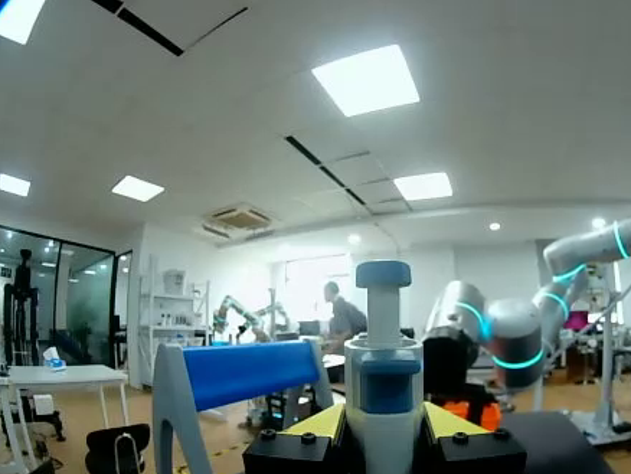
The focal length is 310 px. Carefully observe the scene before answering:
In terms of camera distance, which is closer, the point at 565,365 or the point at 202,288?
the point at 565,365

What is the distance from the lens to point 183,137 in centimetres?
255.1

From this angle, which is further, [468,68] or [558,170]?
[558,170]

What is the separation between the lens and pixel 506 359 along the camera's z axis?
16.51 inches

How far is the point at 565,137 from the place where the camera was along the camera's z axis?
200.6cm

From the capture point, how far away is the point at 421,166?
300.9 centimetres

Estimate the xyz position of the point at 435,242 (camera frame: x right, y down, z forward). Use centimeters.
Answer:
(216.9, 7.0, 526.5)

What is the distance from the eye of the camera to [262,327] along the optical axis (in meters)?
3.028

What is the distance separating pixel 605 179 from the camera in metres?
2.358

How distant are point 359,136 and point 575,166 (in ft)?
7.659

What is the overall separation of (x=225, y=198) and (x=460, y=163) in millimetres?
2807

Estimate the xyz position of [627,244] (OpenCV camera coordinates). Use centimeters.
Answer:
(70.7, -2.6, 43.4)

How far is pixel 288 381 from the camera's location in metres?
0.401

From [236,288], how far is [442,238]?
401.7cm

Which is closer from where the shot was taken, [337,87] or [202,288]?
[337,87]

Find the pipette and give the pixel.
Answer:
[382,408]

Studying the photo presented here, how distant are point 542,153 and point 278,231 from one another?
3.988 meters

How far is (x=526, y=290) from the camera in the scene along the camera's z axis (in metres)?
4.368
